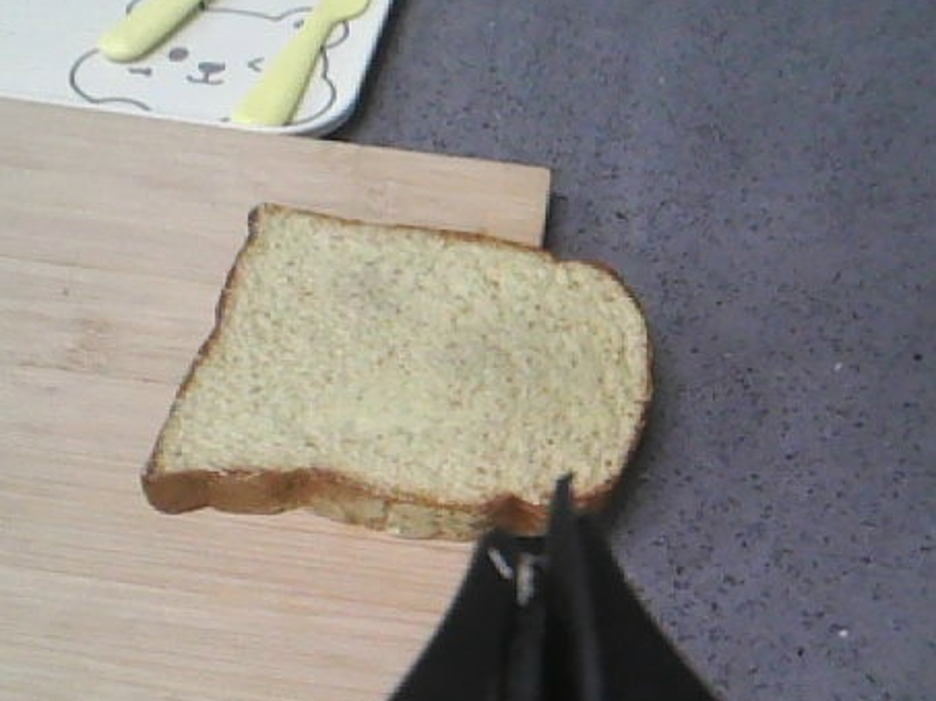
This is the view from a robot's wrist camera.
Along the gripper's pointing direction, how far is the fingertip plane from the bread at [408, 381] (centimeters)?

Projected onto the approach axis, the distance from the fingertips to the bread at [408, 381] comes to 19.1cm.

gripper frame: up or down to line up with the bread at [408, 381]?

For pointing at the bread at [408, 381], the required vertical shift in gripper coordinates is down.

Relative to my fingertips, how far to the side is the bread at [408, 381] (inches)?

The lateral offset of the bread at [408, 381] from the gripper fingertips is 1.6in left.

